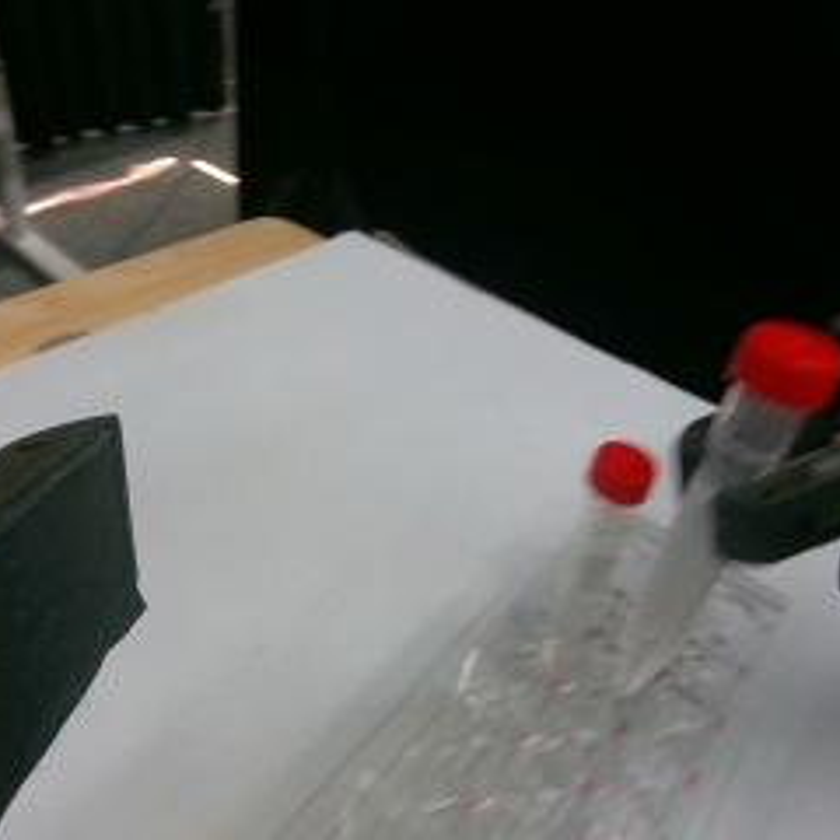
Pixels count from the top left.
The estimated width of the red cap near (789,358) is 2.1 cm.
